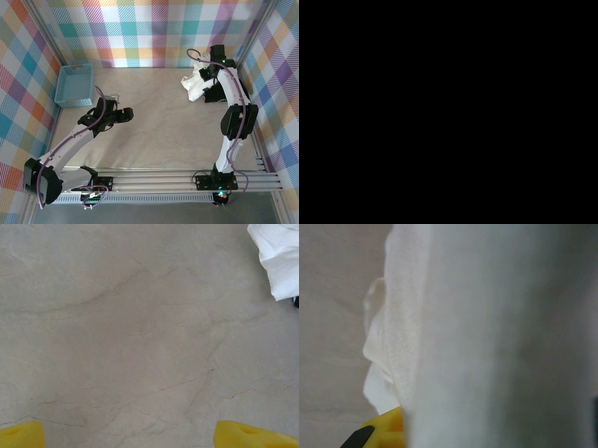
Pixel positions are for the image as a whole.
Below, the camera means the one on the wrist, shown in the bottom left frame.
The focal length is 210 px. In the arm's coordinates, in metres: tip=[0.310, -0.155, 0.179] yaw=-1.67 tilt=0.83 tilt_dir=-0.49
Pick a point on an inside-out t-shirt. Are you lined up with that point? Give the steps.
Inside-out t-shirt: at (280, 261)
Where the gripper would land if lowered vertically: (73, 423)
Error right in the picture ≈ 0.334 m
Error up in the picture ≈ 0.269 m
Picture right, in the arm's axes = (cos(yaw), sin(yaw)) = (cos(-1.67), sin(-1.67)) = (-0.099, -0.995)
Picture up, in the arm's axes = (-sin(yaw), cos(yaw)) = (0.995, -0.099)
Move = error right * picture right + error up * picture up = 0.334 * (-0.099, -0.995) + 0.269 * (0.995, -0.099) = (0.235, -0.359) m
Target = tip + move = (0.310, -0.155) + (0.235, -0.359) = (0.545, -0.514) m
Distance to move = sqrt(0.235^2 + (-0.359)^2) = 0.429 m
Lined up (within 0.02 m)? 0.429 >= 0.02, so no
